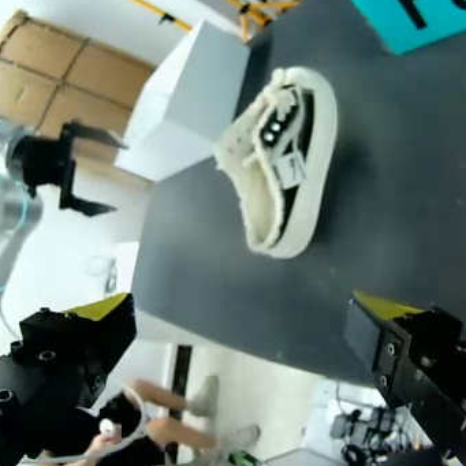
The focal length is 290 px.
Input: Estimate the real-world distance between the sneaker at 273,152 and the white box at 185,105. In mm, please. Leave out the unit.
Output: 278
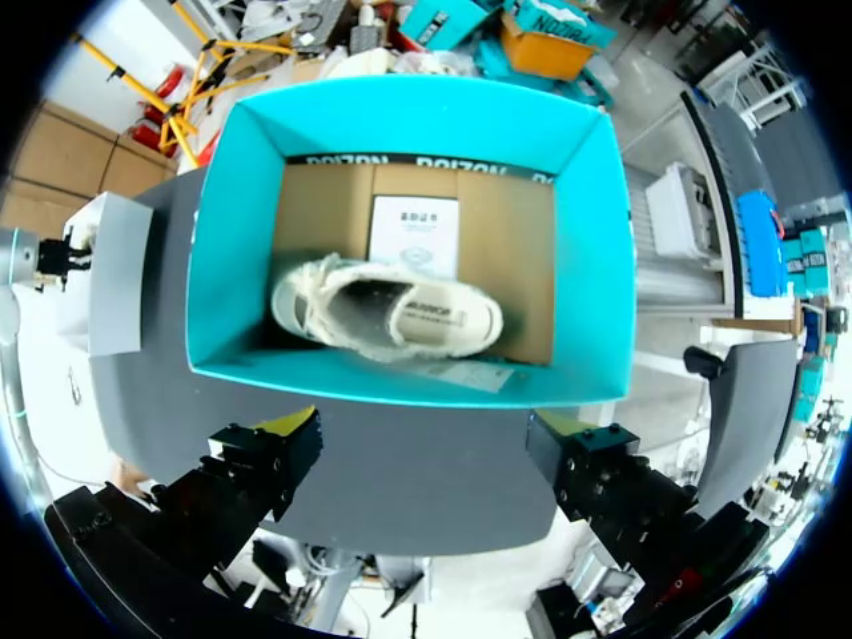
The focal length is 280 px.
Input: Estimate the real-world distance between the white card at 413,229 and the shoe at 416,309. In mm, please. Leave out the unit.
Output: 107
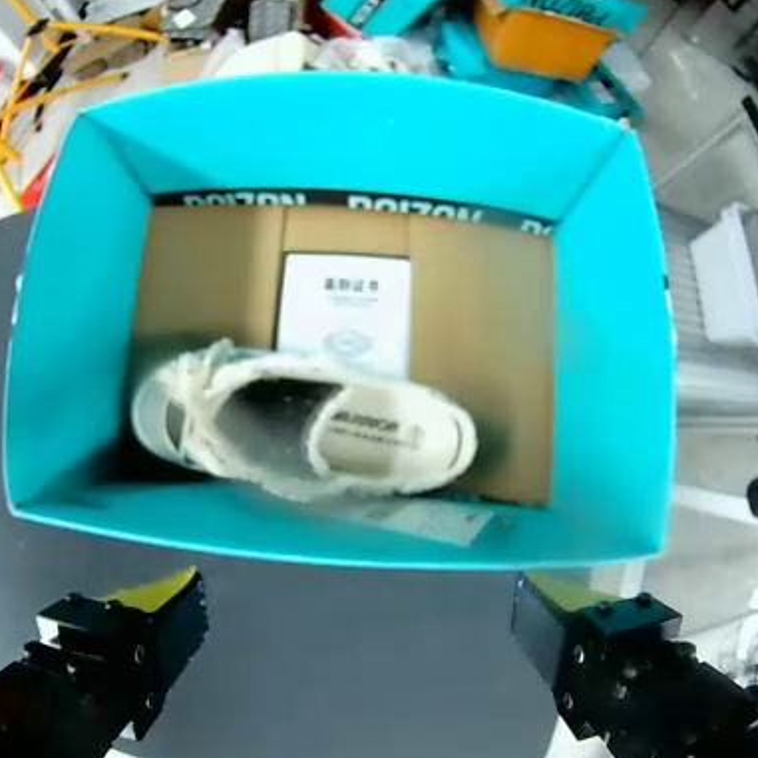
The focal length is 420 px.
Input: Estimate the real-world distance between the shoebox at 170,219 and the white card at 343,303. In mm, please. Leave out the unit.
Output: 191
